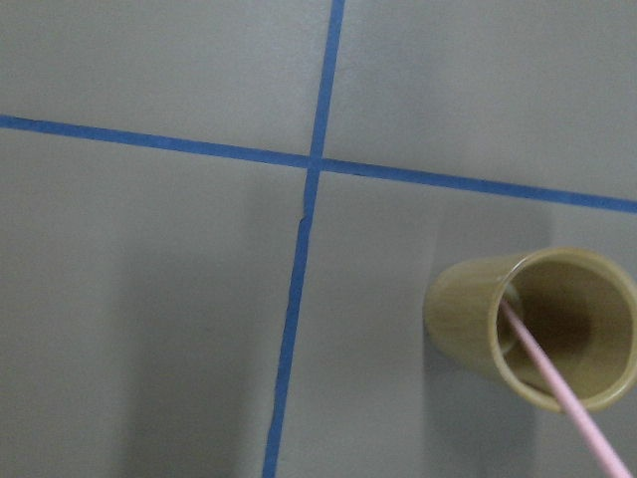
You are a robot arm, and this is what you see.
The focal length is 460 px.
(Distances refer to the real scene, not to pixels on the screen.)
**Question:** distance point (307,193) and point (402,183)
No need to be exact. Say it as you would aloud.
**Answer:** three inches

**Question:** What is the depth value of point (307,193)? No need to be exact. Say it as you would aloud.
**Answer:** fourteen inches

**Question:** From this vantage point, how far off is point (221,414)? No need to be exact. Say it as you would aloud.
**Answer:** fourteen inches

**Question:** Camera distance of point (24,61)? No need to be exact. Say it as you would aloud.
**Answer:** fourteen inches

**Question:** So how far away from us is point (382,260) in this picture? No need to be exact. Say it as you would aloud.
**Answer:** fourteen inches

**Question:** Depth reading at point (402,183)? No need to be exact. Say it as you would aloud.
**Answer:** fourteen inches

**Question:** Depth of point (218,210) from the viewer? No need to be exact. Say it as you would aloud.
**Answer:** fourteen inches

